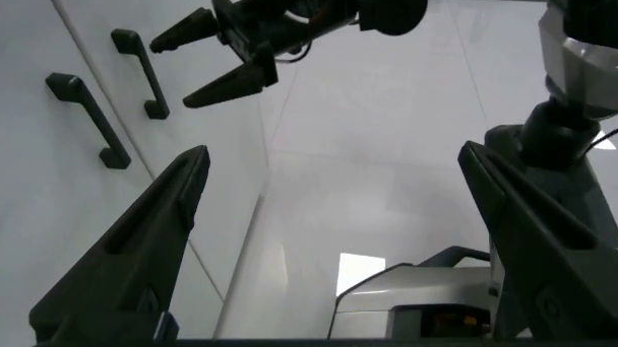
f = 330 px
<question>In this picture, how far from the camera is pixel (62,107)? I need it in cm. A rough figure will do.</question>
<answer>roughly 29 cm</answer>
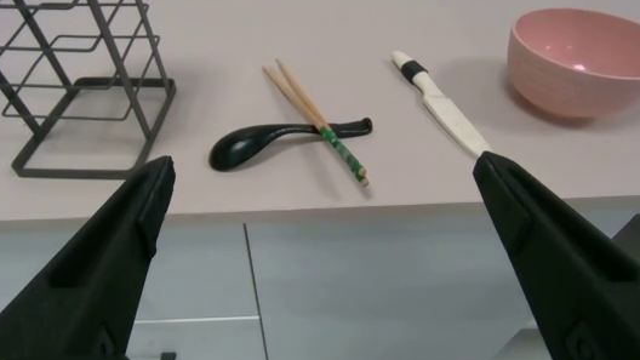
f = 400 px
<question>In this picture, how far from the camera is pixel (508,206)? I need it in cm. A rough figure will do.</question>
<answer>roughly 11 cm</answer>
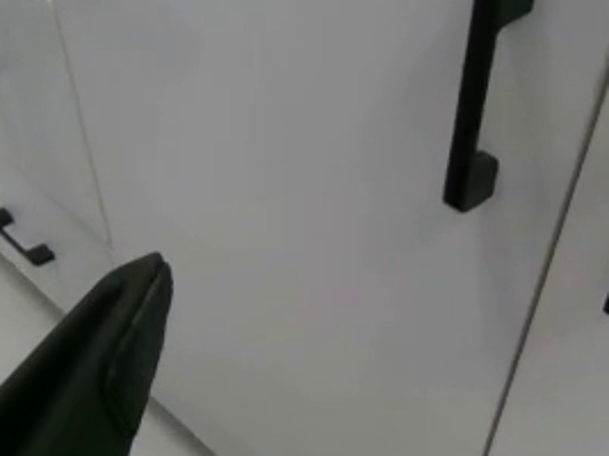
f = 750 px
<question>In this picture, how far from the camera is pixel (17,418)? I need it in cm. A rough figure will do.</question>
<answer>roughly 9 cm</answer>
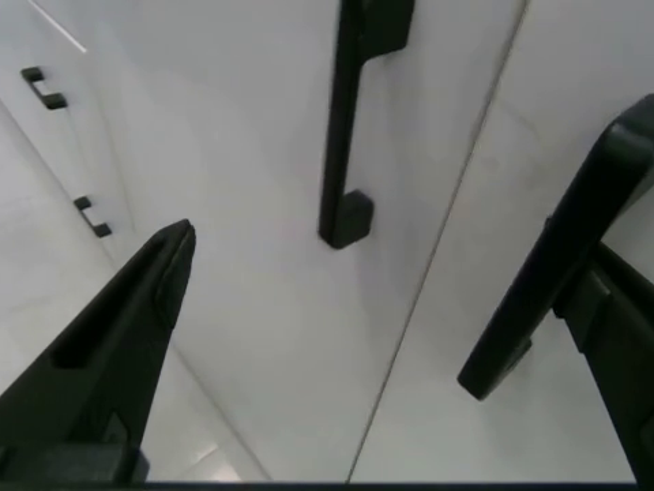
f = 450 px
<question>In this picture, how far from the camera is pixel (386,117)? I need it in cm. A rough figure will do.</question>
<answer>roughly 15 cm</answer>
